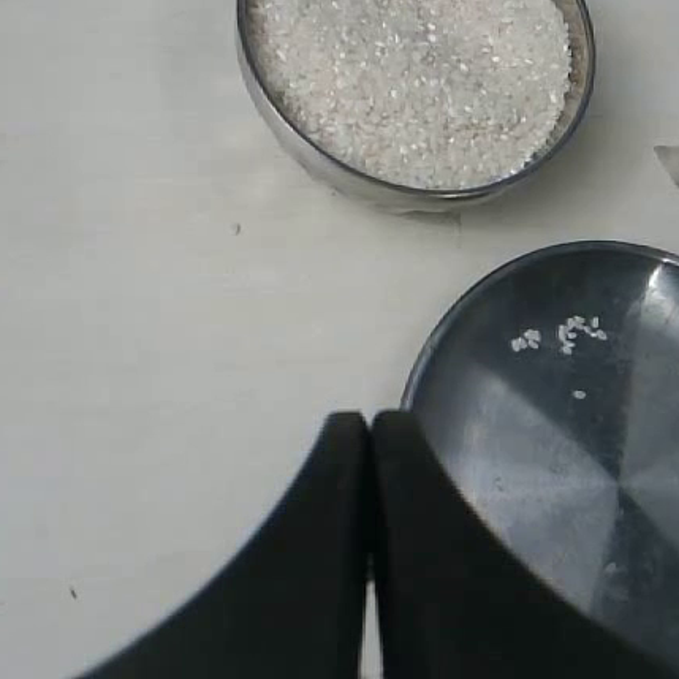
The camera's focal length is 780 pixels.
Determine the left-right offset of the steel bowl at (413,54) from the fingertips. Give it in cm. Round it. right 2
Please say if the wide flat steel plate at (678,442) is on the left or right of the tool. right
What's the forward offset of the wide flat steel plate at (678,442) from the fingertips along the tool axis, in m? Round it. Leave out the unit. 0.18
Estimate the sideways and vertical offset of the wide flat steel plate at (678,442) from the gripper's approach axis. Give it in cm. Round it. right 13 and down 12
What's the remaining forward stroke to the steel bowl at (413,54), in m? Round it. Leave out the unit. 0.20
